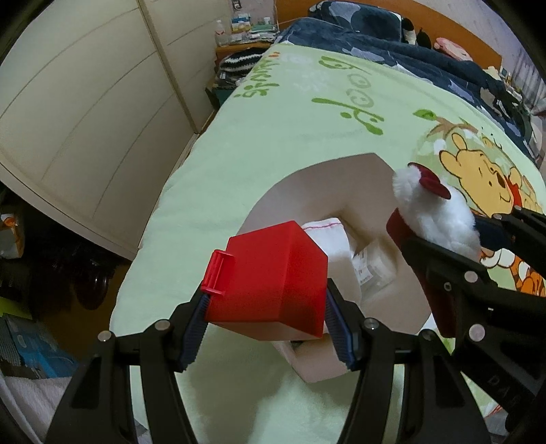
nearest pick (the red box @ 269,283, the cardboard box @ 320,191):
the red box
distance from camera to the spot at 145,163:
35 inches
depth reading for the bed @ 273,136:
16 inches
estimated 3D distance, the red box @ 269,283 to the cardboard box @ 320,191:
6 inches
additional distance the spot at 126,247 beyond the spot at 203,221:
19 inches
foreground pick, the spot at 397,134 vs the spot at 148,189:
the spot at 397,134
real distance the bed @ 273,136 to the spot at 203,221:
9 inches
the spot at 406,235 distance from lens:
4 inches
